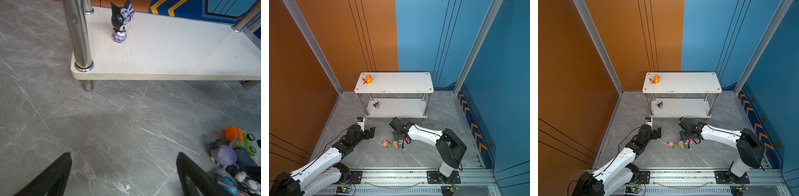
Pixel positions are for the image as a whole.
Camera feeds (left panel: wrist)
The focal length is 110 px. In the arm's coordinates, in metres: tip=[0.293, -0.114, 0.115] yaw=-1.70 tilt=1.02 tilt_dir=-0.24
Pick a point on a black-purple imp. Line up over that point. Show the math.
Black-purple imp: at (122, 23)
Where the gripper would land: (111, 163)
Offset right in the picture ≈ -0.002 m
Offset up in the picture ≈ 0.189 m
Picture right, in the arm's axes = (cos(yaw), sin(yaw)) = (cos(-1.70), sin(-1.70)) = (-0.129, -0.992)
Picture up, in the arm's axes = (-sin(yaw), cos(yaw)) = (0.992, -0.129)
Move = offset right · picture right + offset up · picture up = -0.002 · (-0.129, -0.992) + 0.189 · (0.992, -0.129) = (0.188, -0.022) m
Goal = tip + move = (0.293, -0.114) + (0.188, -0.022) = (0.481, -0.136) m
Length of the move = √(0.188² + (-0.022)²) = 0.189 m
Already lined up (within 0.02 m)? 0.189 ≥ 0.02, so no
